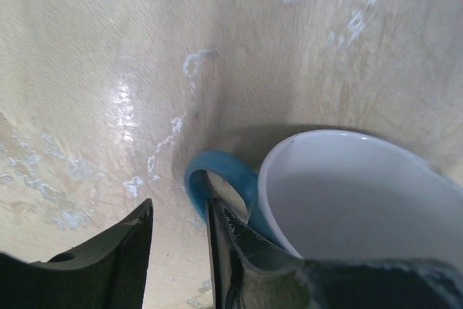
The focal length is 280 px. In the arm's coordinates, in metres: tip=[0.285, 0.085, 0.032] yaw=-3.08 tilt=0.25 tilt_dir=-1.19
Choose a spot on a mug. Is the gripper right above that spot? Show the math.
Mug: at (349, 199)
Where the gripper would land: (188, 186)
Gap right in the picture: about 0.079 m
Gap up in the picture: about 0.014 m, ignoring height (the point only appears below the landing spot because of the viewpoint)
Picture right, in the arm's axes = (cos(yaw), sin(yaw)) = (cos(-3.08), sin(-3.08)) = (-0.998, -0.062)
Picture up, in the arm's axes = (-sin(yaw), cos(yaw)) = (0.062, -0.998)
Move = gap right * picture right + gap up * picture up = 0.079 * (-0.998, -0.062) + 0.014 * (0.062, -0.998) = (-0.078, -0.019) m
Goal = tip + move = (0.285, 0.085) + (-0.078, -0.019) = (0.207, 0.066) m
Length of the move = sqrt((-0.078)^2 + (-0.019)^2) = 0.080 m
Lined up (within 0.02 m)? 0.080 >= 0.02, so no
